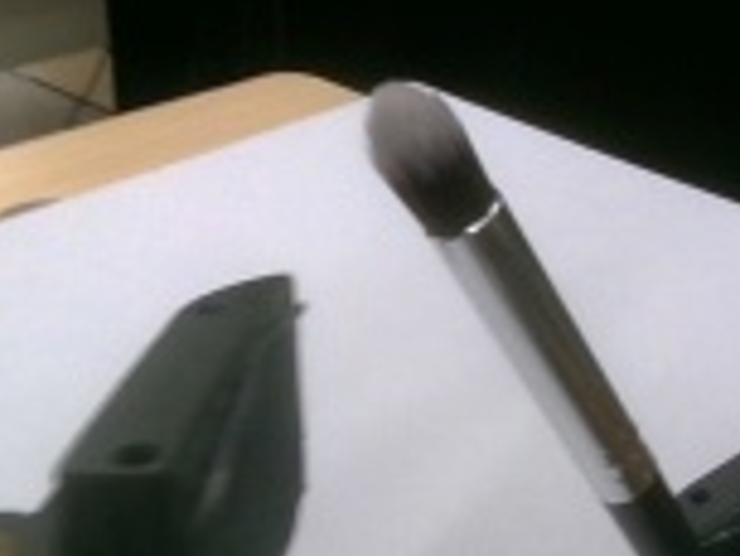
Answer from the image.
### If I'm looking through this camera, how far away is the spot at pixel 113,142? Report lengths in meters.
0.595

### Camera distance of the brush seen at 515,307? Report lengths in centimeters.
9.5

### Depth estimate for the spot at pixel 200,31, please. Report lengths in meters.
1.515

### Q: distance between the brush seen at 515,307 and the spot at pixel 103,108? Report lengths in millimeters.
2153

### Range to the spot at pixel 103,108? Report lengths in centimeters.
215.3

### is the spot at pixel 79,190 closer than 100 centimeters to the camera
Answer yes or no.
yes

